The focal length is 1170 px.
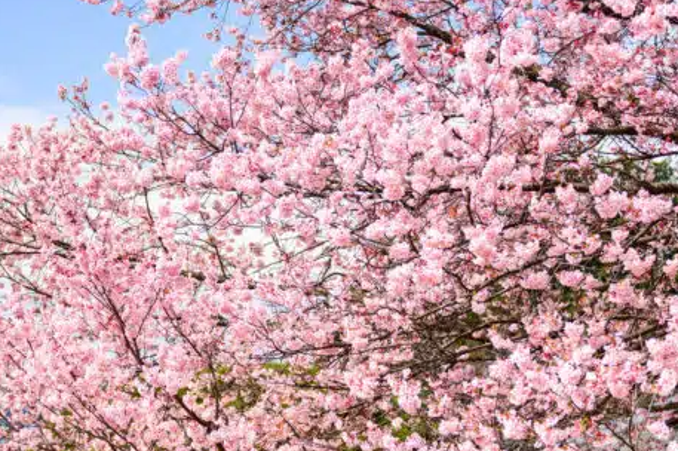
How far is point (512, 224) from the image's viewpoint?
5.74 meters

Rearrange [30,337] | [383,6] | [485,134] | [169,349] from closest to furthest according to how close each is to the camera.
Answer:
[485,134]
[383,6]
[169,349]
[30,337]

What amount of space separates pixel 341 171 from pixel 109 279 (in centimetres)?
215

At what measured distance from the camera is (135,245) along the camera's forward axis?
7.87 meters

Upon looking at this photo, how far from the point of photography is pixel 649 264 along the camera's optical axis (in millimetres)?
5707

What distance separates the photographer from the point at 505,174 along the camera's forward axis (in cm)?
514

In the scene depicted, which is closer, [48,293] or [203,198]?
[203,198]

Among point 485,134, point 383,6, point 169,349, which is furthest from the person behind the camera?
point 169,349

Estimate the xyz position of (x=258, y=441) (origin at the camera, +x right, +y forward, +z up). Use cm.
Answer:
(-53, 770, -142)

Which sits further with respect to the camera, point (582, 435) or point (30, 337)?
point (30, 337)

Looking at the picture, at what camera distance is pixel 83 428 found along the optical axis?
7771mm

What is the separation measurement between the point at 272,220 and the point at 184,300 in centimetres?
183

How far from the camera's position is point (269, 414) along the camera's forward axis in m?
7.75

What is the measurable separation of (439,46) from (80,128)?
10.2 feet

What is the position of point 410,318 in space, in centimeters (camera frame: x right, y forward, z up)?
(39, 652, -51)

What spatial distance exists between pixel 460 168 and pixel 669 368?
1.22 meters

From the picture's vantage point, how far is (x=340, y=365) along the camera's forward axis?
726 centimetres

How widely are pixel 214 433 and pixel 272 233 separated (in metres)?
1.44

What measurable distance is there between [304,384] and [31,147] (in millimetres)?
3093

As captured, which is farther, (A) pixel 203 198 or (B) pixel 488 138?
(A) pixel 203 198

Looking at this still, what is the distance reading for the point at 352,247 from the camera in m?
6.77

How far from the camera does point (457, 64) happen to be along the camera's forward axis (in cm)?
574

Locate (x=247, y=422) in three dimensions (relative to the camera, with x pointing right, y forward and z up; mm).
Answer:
(-591, 7468, -1254)
